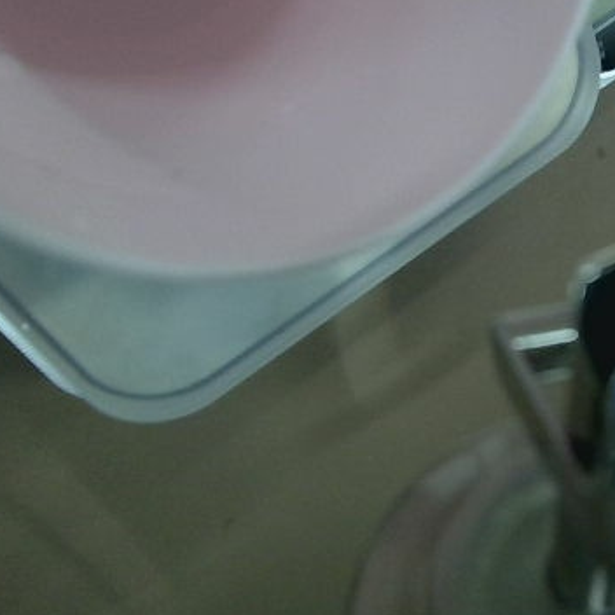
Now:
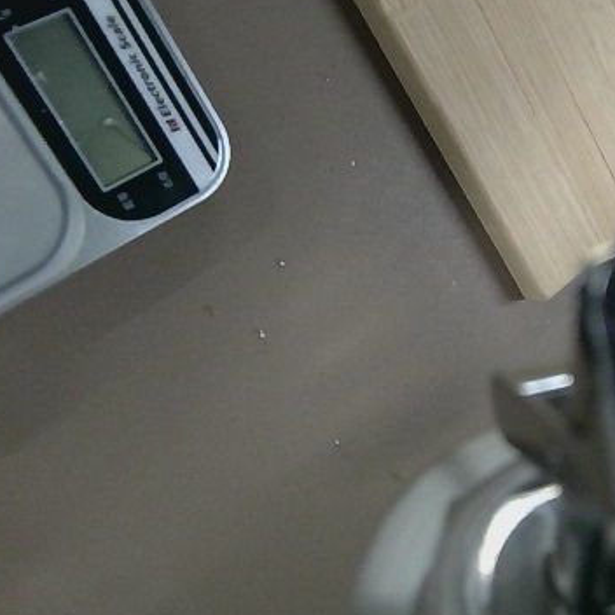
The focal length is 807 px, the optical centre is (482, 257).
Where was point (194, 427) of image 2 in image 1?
[566, 265]
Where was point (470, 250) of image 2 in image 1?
out of view
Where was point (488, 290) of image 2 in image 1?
out of view
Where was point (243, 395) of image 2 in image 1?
[607, 235]
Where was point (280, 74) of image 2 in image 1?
out of view
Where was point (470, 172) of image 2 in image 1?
out of view
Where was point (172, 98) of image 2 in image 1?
out of view
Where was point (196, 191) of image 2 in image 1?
out of view
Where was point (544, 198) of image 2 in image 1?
out of view
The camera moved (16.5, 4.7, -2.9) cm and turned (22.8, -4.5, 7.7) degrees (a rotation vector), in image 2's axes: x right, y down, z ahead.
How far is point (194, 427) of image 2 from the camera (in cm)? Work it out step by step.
Same point in image 1: (566, 265)
Lens distortion: small
Without the rotation = (566, 265) rotated by (-22.8, 4.5, -7.7) degrees = (665, 589)
Shift in x = 665 − 194 = 471 px
Pixels from centre = 665 − 482 = 183 px
Depth = (focal length × move right − pixels from centre × move ahead) ÷ shift = (807 × 16.5 − 183 × (-2.9)) ÷ 471 = (13315.5 − (-530.7)) ÷ 471 = 13846.2 ÷ 471 = 29.4 cm
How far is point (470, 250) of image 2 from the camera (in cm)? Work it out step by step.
Same point in image 1: out of view, so can't triangulate
Depth ≈ 35.5 cm
